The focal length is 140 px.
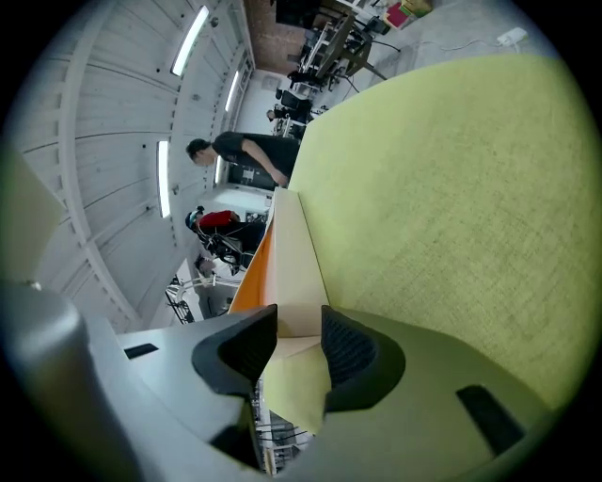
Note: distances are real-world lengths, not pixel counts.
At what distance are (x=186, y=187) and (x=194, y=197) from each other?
58.0cm

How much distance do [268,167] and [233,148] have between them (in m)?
0.311

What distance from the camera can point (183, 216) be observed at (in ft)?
10.322

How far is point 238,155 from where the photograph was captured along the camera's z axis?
94.8cm

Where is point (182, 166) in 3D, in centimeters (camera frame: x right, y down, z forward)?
(-272.1, -167.0, 249.8)

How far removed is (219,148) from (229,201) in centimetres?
362.1

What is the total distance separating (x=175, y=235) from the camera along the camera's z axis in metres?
2.861

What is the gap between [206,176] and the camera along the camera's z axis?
3951 mm

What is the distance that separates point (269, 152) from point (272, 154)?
2.5 cm

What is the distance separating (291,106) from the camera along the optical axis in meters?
2.402

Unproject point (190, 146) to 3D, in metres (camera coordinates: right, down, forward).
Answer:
(-0.906, -0.761, 0.875)

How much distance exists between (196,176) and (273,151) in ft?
12.382

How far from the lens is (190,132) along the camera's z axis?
2311mm

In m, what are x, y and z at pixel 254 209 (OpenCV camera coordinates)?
(-1.407, -0.897, 4.172)

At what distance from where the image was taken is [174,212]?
2645 millimetres

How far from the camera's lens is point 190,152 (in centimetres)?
89.4

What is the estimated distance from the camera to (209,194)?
4134 mm

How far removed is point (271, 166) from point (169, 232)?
326.9cm
